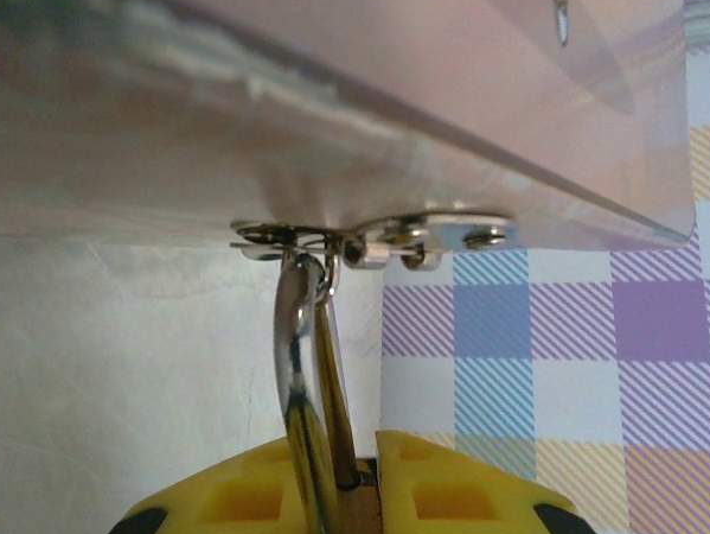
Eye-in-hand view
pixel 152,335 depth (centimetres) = 17.1
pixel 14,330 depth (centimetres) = 12.1
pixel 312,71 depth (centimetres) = 3.6
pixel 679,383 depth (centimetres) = 49.5
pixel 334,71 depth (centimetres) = 3.7
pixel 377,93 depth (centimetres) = 4.0
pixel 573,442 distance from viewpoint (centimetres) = 51.1
